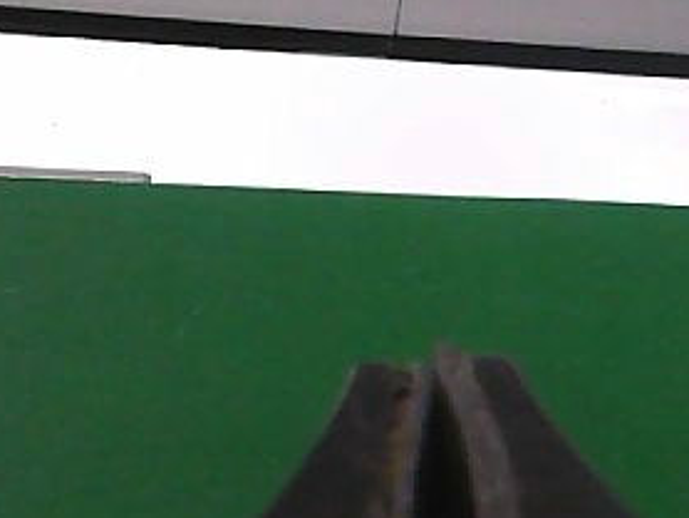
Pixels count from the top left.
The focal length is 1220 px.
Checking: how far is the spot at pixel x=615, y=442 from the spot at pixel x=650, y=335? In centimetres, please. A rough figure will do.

5

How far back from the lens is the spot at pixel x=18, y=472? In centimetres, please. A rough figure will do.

33

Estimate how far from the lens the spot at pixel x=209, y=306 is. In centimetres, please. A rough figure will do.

38

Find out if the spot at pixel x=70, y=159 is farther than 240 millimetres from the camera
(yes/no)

Yes

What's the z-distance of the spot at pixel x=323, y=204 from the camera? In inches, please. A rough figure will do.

16

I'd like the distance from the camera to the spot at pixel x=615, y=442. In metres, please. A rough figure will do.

0.35

